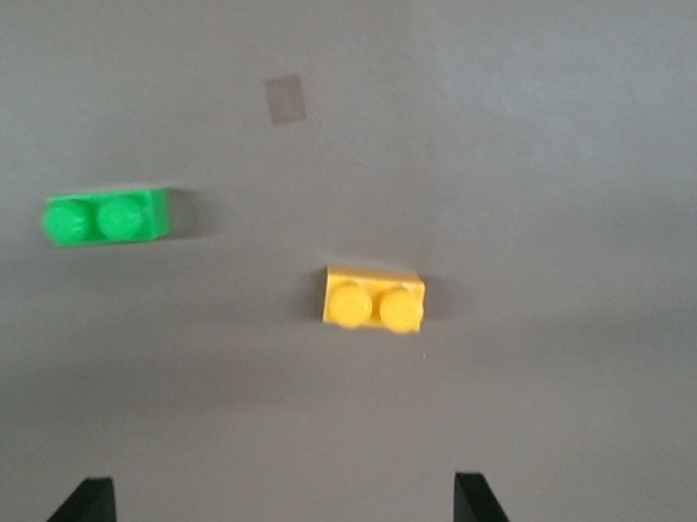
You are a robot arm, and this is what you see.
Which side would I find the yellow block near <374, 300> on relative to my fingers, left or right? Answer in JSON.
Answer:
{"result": "right"}
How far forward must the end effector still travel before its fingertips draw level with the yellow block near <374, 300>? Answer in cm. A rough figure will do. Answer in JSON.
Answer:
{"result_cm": 20}
